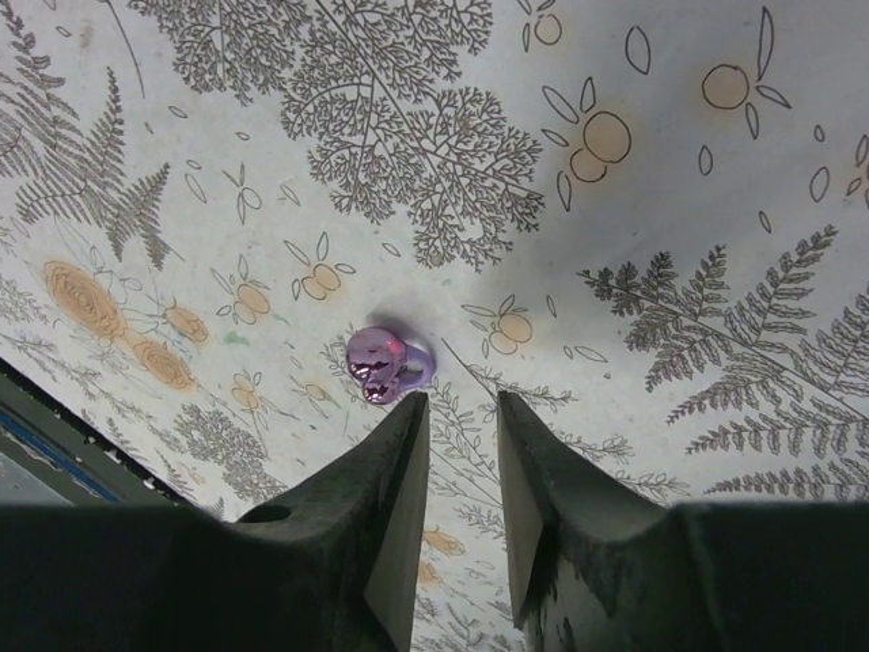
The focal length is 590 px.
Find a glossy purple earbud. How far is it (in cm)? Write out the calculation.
Position in the image: (390, 366)
Endpoints: (355, 377), (411, 346)
Size in the image = √((411 - 355)² + (377 - 346)²) = 64 px
Physical size ≈ 2.0 cm
Depth = focal length × physical size / size in the image = 590 × 2.0 / 64 = 18.4 cm
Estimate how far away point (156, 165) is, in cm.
17.9
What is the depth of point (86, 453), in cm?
35.7
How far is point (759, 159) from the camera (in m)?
0.115
